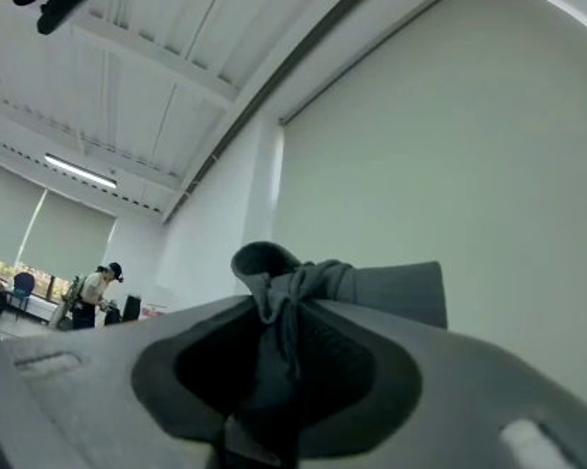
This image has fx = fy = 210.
camera-nearest of the spot at pixel <163, 133> and the cloth near <293, 287> - the cloth near <293, 287>
camera-to-spot at pixel <214, 182> distance - 2.0 m
lens-to-spot at pixel <413, 36> distance - 0.7 m
true distance the spot at pixel <214, 182> to the spot at pixel <163, 133> - 1.0 m
the spot at pixel <92, 249> distance from lens - 3.5 m
